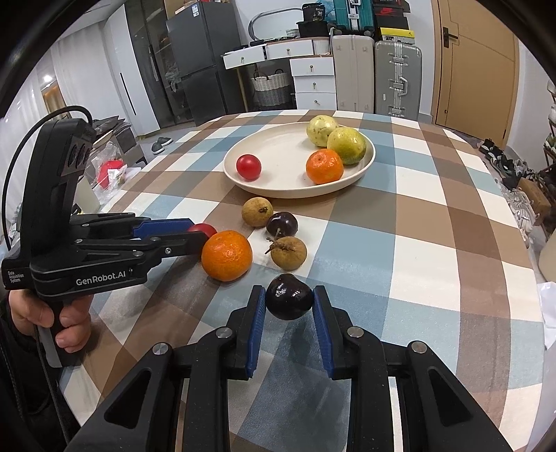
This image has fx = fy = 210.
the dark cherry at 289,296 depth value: 120 mm
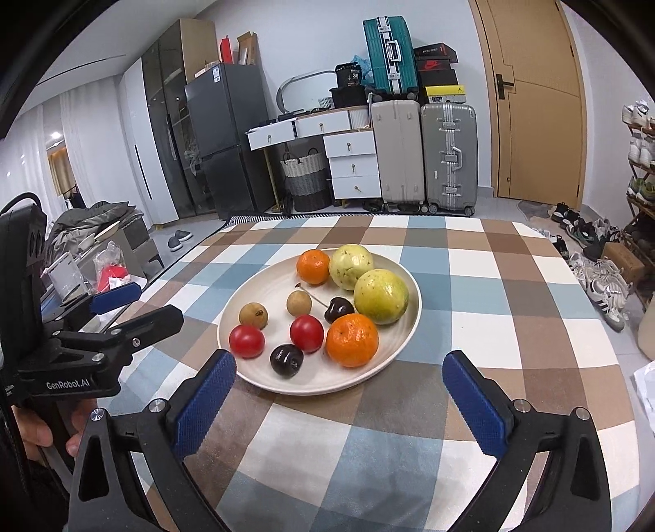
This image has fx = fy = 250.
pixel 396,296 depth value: 222 mm
